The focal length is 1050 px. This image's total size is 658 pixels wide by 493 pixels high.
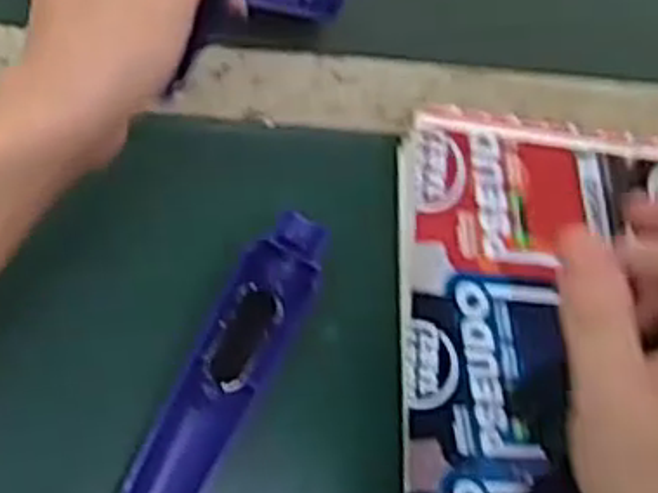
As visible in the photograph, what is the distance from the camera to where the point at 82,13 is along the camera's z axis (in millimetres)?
369

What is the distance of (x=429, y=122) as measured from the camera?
0.532 meters

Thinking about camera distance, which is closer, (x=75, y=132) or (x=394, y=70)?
(x=75, y=132)

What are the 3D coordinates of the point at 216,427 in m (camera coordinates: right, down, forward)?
(-0.051, 0.082, 0.471)

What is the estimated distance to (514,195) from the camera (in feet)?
1.766

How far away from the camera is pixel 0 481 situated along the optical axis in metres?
0.459

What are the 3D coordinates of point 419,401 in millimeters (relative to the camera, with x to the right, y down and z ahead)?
(42, 74, 508)

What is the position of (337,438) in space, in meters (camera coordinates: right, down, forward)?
(0.004, 0.091, 0.497)

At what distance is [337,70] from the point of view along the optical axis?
1.772ft

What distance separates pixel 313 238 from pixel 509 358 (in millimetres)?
114

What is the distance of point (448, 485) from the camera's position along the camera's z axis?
0.501 m

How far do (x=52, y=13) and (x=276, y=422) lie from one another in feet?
0.720

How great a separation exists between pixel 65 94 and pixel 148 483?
18.5cm

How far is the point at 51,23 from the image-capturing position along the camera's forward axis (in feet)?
1.226

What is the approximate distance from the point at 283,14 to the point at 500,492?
0.257 metres

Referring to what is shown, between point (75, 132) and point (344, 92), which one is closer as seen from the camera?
point (75, 132)

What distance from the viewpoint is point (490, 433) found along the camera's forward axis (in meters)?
0.514

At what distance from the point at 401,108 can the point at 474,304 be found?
0.348 feet

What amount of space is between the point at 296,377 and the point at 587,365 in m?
0.164

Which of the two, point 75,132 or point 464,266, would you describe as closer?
point 75,132

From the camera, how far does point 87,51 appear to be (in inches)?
14.53
